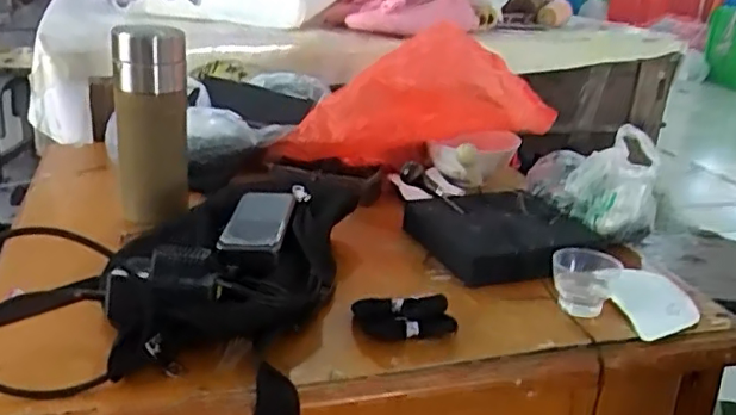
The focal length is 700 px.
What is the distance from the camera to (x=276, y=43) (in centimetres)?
104.6

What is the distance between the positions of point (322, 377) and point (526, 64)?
785 mm

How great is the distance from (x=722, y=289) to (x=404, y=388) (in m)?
0.676

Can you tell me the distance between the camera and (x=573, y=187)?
2.341ft

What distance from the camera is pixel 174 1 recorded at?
3.563ft

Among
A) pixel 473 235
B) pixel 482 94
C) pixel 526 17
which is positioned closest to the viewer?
pixel 473 235

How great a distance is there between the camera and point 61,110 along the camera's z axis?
955mm

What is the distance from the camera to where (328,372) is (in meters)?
0.495

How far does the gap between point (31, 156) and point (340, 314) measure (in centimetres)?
209.3

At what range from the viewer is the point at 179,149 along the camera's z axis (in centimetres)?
71.3

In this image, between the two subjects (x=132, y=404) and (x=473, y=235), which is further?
(x=473, y=235)

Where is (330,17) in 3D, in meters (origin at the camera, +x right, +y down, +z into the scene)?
(-0.063, -0.321, 1.186)

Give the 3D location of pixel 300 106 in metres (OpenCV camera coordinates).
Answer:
(-0.087, -0.130, 0.908)

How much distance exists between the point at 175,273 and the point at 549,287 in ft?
1.019

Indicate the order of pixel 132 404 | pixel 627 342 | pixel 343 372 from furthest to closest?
pixel 627 342, pixel 343 372, pixel 132 404

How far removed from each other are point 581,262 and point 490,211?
14.6 cm

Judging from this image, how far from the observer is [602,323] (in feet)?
1.927

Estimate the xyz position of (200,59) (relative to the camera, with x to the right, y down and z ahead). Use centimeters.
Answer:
(-23.8, -21.1, 99.9)

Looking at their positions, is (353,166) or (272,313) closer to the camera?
(272,313)

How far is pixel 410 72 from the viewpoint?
783 millimetres

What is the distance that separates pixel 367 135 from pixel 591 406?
0.390 m

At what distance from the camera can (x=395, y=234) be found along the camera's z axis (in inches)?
27.73

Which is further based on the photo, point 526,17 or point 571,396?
point 526,17
